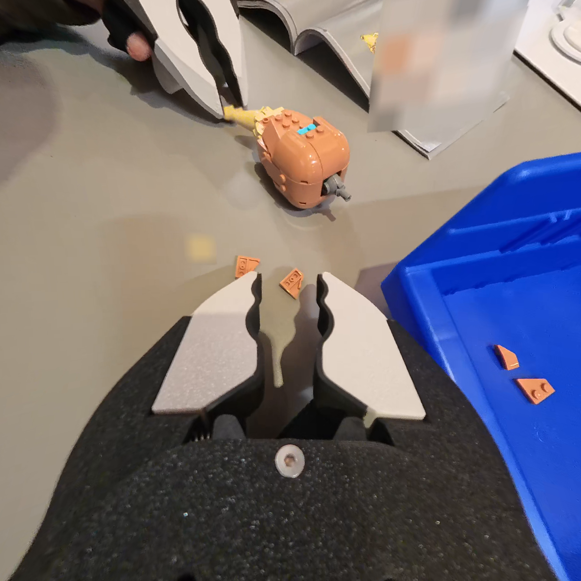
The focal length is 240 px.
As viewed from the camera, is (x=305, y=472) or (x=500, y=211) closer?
(x=305, y=472)

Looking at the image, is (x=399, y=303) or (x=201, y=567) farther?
(x=399, y=303)

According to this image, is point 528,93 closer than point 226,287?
No

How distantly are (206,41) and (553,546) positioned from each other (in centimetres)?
35.9

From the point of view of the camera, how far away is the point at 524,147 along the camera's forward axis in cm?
22.2

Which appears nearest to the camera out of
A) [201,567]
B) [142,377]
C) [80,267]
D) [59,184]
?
[201,567]

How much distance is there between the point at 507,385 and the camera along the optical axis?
148 millimetres

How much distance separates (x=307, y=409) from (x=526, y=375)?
0.448 feet

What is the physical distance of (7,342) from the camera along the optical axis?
0.14 meters

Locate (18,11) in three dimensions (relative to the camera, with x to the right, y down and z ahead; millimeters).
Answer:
(-237, -242, 212)

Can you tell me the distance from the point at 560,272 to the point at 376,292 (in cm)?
13.7

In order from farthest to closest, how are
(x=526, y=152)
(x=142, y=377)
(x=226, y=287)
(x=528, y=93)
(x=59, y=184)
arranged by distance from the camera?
1. (x=528, y=93)
2. (x=526, y=152)
3. (x=59, y=184)
4. (x=226, y=287)
5. (x=142, y=377)

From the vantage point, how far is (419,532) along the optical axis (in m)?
0.04

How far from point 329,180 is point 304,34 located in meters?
0.18

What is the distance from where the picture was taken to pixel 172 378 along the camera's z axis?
0.07m

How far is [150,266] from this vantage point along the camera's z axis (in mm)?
166

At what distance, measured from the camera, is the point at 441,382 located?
0.07 metres

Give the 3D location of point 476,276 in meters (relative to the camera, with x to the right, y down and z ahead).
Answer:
(0.112, -0.009, 0.146)

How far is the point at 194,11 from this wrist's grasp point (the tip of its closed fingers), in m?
0.22

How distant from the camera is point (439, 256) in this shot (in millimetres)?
113

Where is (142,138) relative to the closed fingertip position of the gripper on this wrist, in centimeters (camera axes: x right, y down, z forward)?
(-12.4, -11.9, 5.9)

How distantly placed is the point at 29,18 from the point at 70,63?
4.2 centimetres

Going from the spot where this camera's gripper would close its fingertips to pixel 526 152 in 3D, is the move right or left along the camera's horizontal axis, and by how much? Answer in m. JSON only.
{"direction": "right", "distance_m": 0.213}

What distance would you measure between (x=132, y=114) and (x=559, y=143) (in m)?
0.39

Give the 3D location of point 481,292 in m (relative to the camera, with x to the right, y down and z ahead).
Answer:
(0.131, 0.002, 0.167)

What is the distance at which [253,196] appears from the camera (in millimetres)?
190

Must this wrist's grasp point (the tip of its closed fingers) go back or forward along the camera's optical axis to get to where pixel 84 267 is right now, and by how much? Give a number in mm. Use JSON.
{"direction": "forward", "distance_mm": 18}
